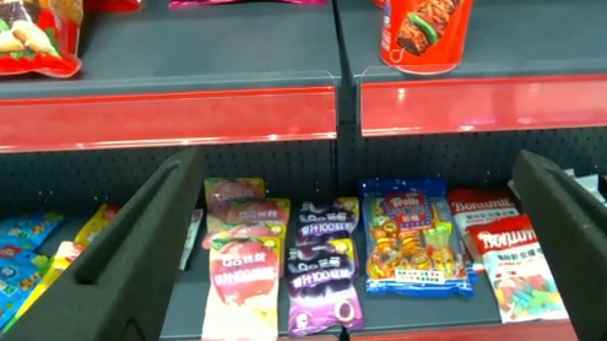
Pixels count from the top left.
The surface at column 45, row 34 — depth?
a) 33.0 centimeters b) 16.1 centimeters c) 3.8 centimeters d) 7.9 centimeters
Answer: a
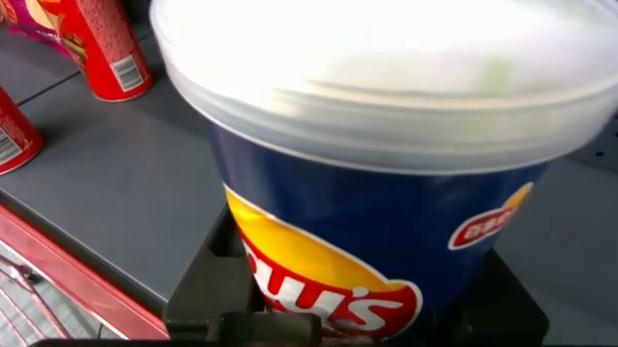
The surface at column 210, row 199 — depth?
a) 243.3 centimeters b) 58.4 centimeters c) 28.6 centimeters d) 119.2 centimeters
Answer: c
